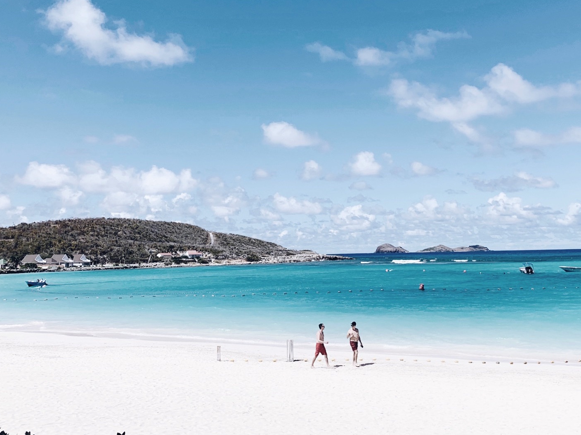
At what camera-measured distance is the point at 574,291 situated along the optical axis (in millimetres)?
53636

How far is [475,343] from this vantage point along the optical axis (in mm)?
25265

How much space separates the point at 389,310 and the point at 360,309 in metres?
2.46

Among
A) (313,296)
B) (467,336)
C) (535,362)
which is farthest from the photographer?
(313,296)

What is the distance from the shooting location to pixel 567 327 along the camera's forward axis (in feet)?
97.1

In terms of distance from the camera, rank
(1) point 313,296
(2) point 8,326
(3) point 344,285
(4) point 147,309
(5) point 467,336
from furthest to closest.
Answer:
(3) point 344,285 → (1) point 313,296 → (4) point 147,309 → (2) point 8,326 → (5) point 467,336

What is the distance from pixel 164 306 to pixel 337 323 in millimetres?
20080

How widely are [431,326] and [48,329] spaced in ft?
79.6

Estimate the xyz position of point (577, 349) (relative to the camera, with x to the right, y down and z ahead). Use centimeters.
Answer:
(1337, 619, 2299)

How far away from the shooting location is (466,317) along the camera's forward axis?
114 ft

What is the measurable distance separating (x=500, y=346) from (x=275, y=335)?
40.2 ft

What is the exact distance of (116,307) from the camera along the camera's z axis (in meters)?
47.9

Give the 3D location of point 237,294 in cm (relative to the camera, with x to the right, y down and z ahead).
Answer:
(-597, 889, 6023)

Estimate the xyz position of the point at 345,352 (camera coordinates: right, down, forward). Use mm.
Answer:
(2468, 6054, 22938)

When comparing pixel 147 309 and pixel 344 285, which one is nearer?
pixel 147 309

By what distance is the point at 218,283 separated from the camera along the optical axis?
8103 centimetres

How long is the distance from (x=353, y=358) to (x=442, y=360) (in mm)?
4448

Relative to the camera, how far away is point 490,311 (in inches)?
1495

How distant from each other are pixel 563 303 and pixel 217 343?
102 feet

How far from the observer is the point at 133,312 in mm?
44194

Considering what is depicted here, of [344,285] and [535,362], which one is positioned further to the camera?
[344,285]

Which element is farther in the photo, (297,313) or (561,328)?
(297,313)

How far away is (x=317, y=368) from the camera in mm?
18640
